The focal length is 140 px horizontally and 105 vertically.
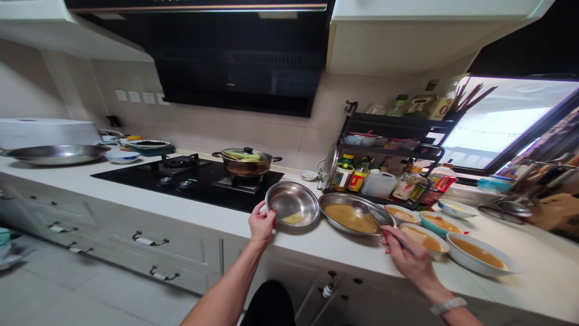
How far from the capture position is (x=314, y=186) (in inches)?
30.56

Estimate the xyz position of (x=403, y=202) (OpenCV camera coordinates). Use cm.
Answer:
(54.3, 24.4, 65.3)

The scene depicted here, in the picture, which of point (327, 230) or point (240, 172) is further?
point (240, 172)

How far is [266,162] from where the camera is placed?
0.65 meters

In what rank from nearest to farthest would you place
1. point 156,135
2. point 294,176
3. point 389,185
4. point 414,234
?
point 414,234
point 389,185
point 294,176
point 156,135

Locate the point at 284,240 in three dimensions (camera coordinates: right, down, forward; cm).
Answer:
(-1.0, 29.5, 40.3)

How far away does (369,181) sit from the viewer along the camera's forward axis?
0.68 m

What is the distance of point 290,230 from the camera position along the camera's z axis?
43.6 cm

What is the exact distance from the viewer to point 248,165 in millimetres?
609

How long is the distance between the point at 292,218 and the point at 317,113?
68.2 cm

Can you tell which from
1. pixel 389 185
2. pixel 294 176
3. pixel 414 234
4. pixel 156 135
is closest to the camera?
pixel 414 234

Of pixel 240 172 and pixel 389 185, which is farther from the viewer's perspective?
pixel 389 185

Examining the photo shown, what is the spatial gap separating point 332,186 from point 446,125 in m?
0.59

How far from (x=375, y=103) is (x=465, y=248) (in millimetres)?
731

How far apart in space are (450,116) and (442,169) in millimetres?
309

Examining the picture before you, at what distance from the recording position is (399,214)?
1.759ft

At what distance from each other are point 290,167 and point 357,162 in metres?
0.41

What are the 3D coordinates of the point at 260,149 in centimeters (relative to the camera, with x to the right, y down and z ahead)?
(-20.9, -14.2, 107.6)

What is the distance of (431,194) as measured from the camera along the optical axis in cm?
67.5

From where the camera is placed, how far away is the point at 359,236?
0.45 meters

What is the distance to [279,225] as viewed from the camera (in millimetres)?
442

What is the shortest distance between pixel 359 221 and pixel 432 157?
0.50 metres
